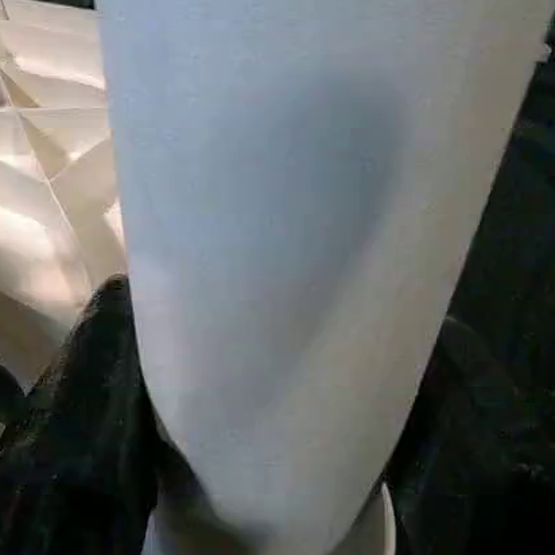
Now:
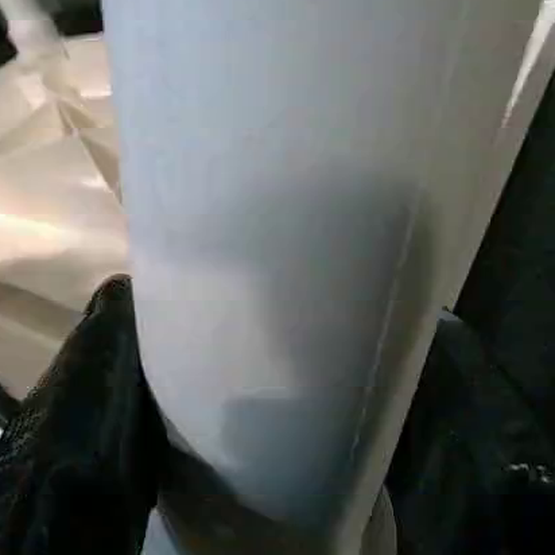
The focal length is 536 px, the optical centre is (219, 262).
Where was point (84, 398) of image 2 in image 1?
on the gripper
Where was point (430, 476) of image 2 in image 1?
on the gripper
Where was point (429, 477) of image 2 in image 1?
on the gripper
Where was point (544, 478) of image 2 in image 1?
on the gripper
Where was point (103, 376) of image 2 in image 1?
on the gripper
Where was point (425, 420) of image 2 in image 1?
on the gripper
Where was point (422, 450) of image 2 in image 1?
on the gripper
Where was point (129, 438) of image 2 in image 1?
on the gripper
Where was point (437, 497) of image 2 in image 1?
on the gripper
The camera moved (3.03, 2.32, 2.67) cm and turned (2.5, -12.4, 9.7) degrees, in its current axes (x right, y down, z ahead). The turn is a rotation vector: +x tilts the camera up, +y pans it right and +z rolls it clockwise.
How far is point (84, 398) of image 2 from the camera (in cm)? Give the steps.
In image 1: it moves with the camera, so can't triangulate
Depth ~ 6.5 cm
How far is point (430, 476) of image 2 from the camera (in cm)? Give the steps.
In image 1: it moves with the camera, so can't triangulate
Depth ~ 7.1 cm
